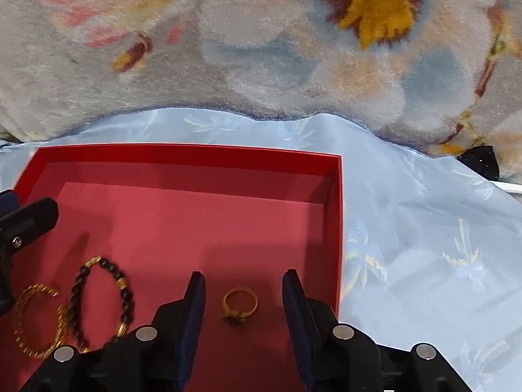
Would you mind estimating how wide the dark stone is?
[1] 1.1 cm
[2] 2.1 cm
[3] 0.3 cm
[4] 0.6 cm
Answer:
2
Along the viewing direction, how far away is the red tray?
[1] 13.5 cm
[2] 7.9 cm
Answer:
1
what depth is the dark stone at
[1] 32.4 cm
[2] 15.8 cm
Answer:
2
